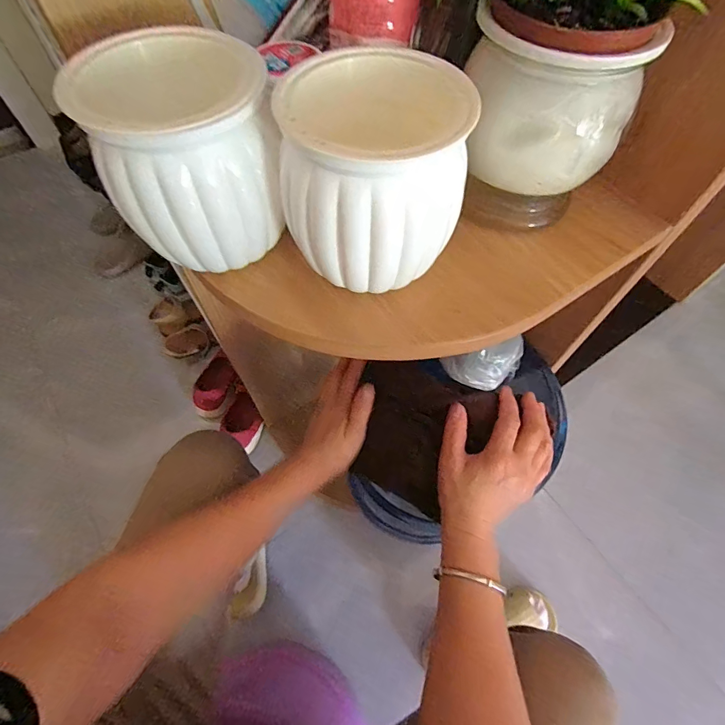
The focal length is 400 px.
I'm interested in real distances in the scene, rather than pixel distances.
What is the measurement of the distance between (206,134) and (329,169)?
6.2cm

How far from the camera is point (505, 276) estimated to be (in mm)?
276

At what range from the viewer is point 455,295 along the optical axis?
27.1cm

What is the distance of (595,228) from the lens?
1.037 feet

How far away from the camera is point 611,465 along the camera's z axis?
4.299 ft

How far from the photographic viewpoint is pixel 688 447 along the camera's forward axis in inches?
46.19

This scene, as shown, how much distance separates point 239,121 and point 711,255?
45.88 inches

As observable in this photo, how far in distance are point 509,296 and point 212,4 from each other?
28.3 cm

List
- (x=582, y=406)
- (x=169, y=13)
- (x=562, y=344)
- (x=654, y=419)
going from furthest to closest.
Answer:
(x=582, y=406)
(x=654, y=419)
(x=562, y=344)
(x=169, y=13)

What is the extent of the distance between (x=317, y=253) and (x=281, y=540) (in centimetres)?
67.2

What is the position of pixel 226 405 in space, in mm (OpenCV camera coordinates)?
(-305, 96, 898)

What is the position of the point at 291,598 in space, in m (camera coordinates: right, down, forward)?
(-0.131, 0.435, 0.739)

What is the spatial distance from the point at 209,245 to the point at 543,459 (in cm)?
34.6

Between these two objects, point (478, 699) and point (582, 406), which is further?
point (582, 406)

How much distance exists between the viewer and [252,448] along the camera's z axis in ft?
2.873

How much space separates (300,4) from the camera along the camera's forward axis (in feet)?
0.963

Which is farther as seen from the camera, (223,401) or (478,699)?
(223,401)

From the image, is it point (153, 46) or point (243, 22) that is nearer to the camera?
point (153, 46)

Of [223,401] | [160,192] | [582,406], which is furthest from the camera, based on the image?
[582,406]

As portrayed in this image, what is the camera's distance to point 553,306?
0.914ft

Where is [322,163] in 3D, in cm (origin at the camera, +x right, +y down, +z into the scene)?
(-1.9, -9.6, 19.4)

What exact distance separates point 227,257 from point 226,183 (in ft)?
0.187

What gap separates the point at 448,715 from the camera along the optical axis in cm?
30.7
